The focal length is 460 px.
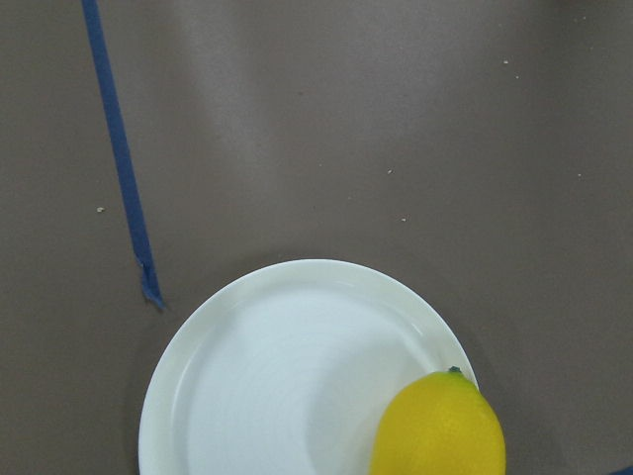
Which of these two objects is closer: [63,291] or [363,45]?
[63,291]

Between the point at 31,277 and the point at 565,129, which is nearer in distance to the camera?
the point at 31,277

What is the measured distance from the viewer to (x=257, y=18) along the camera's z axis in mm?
317

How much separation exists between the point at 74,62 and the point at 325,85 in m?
0.166

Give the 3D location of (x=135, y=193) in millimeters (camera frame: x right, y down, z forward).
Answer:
(-113, -29, 287)

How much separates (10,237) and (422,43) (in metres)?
0.297

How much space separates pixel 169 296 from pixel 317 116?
0.490 ft

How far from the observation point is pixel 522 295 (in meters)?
0.292

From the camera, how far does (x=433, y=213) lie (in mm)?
298

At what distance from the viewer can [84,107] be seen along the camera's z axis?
0.971ft

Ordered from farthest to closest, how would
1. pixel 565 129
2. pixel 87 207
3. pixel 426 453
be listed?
pixel 565 129, pixel 87 207, pixel 426 453

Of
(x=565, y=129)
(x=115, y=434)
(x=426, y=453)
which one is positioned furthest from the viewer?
(x=565, y=129)

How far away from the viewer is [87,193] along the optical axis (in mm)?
285

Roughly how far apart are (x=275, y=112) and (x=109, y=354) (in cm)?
18.2

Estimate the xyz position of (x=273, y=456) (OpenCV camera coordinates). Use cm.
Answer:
(-2.4, 12.1, 25.7)

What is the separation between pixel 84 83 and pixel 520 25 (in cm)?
30.5

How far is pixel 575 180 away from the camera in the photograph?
0.310m

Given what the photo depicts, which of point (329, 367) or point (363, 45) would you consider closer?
point (329, 367)

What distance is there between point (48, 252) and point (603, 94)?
0.385 metres

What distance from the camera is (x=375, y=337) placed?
273mm

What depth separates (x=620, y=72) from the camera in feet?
1.083

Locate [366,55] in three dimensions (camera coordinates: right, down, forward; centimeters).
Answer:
(3.4, -12.7, 31.7)

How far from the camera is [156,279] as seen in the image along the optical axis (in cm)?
27.8
